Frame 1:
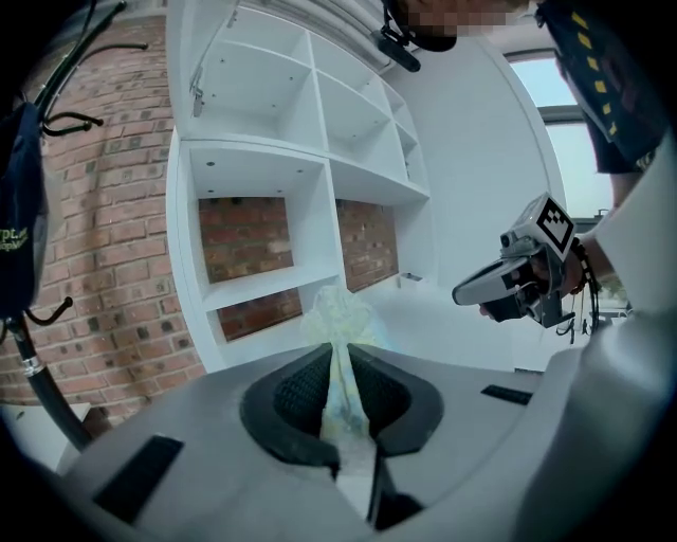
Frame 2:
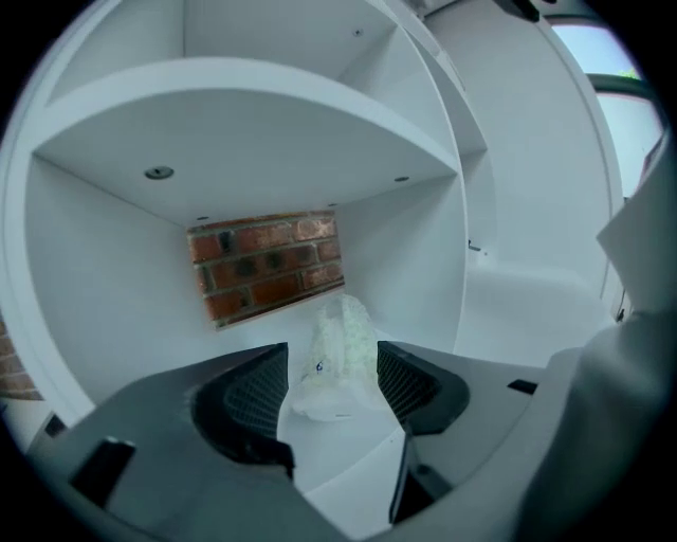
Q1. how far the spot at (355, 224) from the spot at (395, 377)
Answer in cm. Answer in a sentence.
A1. The spot at (355, 224) and the spot at (395, 377) are 26 cm apart.

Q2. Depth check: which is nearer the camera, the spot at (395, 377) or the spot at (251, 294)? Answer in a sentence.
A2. From the camera's viewpoint, the closer of the spot at (395, 377) and the spot at (251, 294) is the spot at (395, 377).

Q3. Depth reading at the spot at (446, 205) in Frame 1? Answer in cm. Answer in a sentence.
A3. The depth at the spot at (446, 205) in Frame 1 is 82 cm.

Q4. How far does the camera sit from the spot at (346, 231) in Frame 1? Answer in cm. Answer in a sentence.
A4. The camera sees the spot at (346, 231) in Frame 1 at a depth of 80 cm.

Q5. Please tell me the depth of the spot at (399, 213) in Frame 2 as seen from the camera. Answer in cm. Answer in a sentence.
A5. From where the picture was taken, the spot at (399, 213) in Frame 2 is about 21 cm away.

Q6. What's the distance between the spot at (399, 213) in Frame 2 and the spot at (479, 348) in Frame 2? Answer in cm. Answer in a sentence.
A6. The distance from the spot at (399, 213) in Frame 2 to the spot at (479, 348) in Frame 2 is 25 cm.

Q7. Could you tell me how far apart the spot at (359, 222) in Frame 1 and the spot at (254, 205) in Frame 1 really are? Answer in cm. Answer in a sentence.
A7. The Euclidean distance from the spot at (359, 222) in Frame 1 to the spot at (254, 205) in Frame 1 measures 55 cm.

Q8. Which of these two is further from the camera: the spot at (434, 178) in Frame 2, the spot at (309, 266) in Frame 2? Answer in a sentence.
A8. Of the spot at (434, 178) in Frame 2 and the spot at (309, 266) in Frame 2, the camera is farther from the spot at (309, 266) in Frame 2.

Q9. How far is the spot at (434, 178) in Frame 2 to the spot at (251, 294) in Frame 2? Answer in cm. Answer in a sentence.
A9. The distance of the spot at (434, 178) in Frame 2 from the spot at (251, 294) in Frame 2 is about 38 cm.

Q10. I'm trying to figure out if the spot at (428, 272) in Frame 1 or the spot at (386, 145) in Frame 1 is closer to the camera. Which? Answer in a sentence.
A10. Of the spot at (428, 272) in Frame 1 and the spot at (386, 145) in Frame 1, the one in front from the camera's view is the spot at (386, 145) in Frame 1.

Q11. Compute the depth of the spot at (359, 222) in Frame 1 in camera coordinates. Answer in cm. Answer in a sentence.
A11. Seen from the camera, the spot at (359, 222) in Frame 1 lies at a depth of 86 cm.

